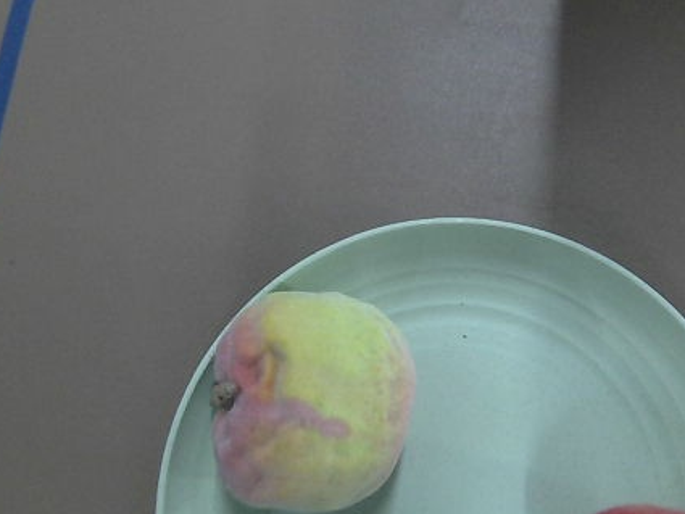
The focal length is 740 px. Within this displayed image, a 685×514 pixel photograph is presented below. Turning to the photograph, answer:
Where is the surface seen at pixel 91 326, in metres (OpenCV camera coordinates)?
(-0.109, 0.030, 0.331)

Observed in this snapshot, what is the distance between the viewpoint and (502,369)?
11.91 inches

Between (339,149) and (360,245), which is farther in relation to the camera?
(339,149)

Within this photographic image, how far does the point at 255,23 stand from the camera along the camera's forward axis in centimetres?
35.5

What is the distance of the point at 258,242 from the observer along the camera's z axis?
0.33 m

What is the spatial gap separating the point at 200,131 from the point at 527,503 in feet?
0.71

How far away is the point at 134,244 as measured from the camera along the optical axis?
1.105 feet

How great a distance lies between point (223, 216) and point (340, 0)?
0.382 ft

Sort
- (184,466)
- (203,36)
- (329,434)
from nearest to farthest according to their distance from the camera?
1. (329,434)
2. (184,466)
3. (203,36)

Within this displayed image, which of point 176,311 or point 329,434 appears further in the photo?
point 176,311

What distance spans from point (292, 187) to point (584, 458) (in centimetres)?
16.9

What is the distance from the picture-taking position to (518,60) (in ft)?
1.11

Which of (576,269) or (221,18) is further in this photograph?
(221,18)

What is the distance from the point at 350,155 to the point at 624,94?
0.13 meters

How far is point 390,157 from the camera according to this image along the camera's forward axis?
334 millimetres

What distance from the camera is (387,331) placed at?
0.27 metres

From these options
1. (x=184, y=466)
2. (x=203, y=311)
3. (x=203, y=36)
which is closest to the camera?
(x=184, y=466)

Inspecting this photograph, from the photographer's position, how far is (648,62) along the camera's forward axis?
1.087 feet

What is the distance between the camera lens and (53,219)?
34.4 cm

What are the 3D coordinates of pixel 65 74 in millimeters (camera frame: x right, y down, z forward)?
(-129, -85, 359)

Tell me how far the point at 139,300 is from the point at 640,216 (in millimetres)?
221

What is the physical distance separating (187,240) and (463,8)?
166 mm

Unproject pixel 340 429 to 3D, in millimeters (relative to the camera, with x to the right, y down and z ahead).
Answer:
(-1, 58, 249)
